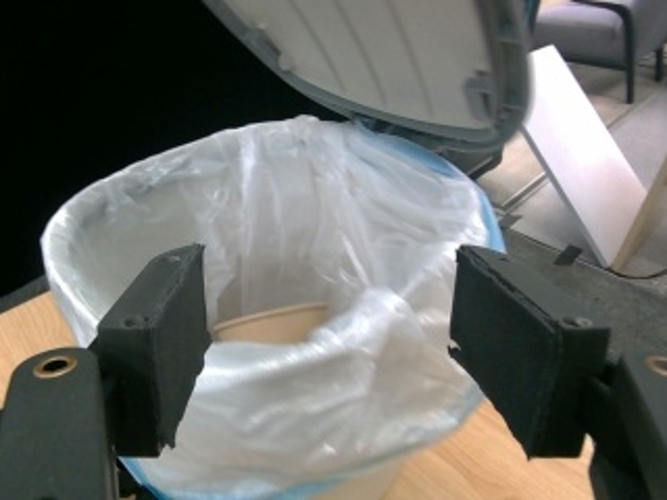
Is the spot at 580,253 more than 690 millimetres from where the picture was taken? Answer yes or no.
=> yes
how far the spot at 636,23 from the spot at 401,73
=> They're about 3429 millimetres apart.
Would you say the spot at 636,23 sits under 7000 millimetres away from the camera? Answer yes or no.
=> yes
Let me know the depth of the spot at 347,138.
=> Somewhere near 295 millimetres.
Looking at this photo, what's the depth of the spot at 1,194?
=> It's about 1065 millimetres away.
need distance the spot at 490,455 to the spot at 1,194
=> It's about 1222 millimetres.
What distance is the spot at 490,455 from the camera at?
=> Roughly 381 millimetres.
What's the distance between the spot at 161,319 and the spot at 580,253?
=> Somewhere around 1869 millimetres.
